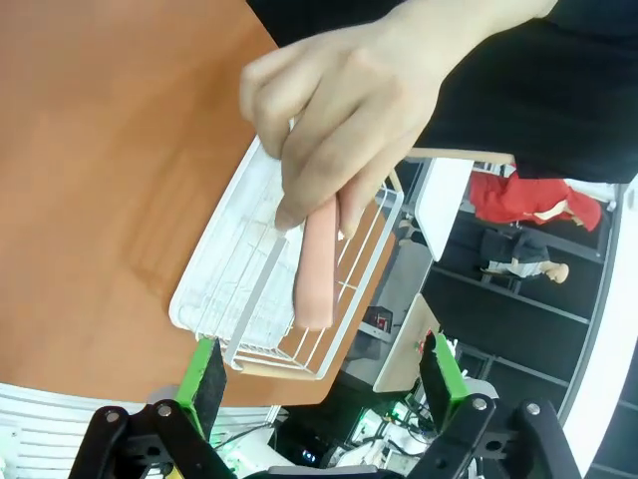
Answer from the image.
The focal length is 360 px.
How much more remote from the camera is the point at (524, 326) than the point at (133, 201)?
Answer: The distance from the camera to the point at (524, 326) minus the distance to the point at (133, 201) comes out to 3836 mm.
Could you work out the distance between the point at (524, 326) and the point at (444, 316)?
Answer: Between the point at (524, 326) and the point at (444, 316), the distance is 1171 mm.
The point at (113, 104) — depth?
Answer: The point at (113, 104) has a depth from the camera of 341 mm.
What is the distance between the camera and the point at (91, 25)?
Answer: The depth of the point at (91, 25) is 281 mm.
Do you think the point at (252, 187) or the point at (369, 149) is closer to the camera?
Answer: Weighing the point at (252, 187) against the point at (369, 149) for camera distance, the nearer is the point at (369, 149).
